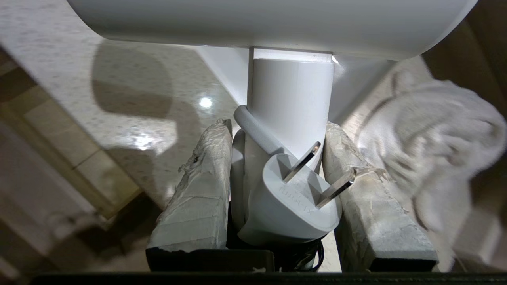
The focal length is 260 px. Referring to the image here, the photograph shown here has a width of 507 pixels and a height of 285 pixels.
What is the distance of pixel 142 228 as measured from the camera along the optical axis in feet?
2.42

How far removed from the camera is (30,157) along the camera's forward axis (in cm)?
63.8

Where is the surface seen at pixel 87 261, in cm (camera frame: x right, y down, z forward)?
(-44.1, 31.3, 66.5)

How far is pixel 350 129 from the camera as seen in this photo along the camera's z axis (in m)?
0.48

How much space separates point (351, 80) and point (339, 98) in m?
0.05

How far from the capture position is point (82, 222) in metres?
0.67

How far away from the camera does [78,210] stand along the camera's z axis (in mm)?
667

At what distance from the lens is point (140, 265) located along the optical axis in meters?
0.72

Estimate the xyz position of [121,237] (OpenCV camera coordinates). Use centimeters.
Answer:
(-37.1, 26.1, 70.7)

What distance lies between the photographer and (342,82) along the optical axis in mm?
516

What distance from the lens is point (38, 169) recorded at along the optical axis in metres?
0.65

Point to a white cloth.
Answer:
[435,139]

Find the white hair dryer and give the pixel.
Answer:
(291, 95)

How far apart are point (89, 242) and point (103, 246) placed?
0.04m
